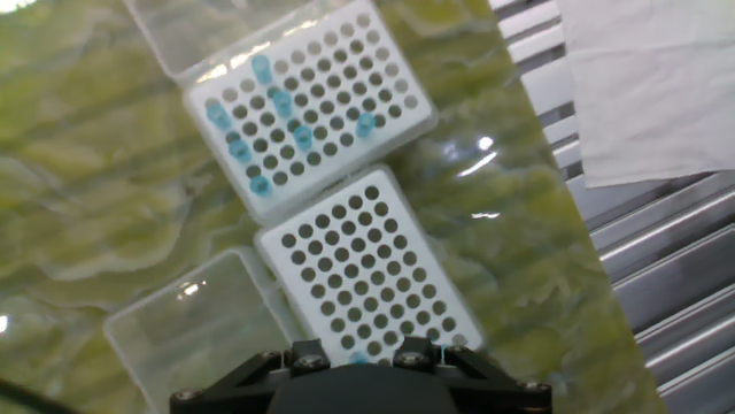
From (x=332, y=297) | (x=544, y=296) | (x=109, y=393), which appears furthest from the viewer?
(x=544, y=296)

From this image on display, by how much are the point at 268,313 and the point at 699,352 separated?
0.978 feet

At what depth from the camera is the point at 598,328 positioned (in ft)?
1.157

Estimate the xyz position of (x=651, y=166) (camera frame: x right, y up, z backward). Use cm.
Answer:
(19.7, 2.5, -36.7)

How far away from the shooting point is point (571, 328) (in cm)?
35.0

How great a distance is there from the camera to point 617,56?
369mm

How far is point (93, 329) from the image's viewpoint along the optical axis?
1.034ft

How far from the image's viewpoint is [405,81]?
0.291 metres

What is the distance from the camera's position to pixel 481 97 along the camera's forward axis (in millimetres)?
355

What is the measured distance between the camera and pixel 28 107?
321 mm

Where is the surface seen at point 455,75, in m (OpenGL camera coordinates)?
(0.057, 0.086, -0.354)

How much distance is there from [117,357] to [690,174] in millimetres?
400

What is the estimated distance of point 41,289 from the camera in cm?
31.3

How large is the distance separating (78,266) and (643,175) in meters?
0.376

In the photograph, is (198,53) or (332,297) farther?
(198,53)

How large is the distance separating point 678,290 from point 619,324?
5.1cm

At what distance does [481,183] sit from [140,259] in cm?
22.4

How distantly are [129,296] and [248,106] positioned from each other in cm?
14.2

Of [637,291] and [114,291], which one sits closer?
[114,291]

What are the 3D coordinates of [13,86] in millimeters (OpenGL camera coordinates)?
(-221, 71, -321)

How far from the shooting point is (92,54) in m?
0.327

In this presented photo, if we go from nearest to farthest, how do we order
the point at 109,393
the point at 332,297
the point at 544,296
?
the point at 332,297 < the point at 109,393 < the point at 544,296

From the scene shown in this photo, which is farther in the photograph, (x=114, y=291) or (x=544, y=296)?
(x=544, y=296)
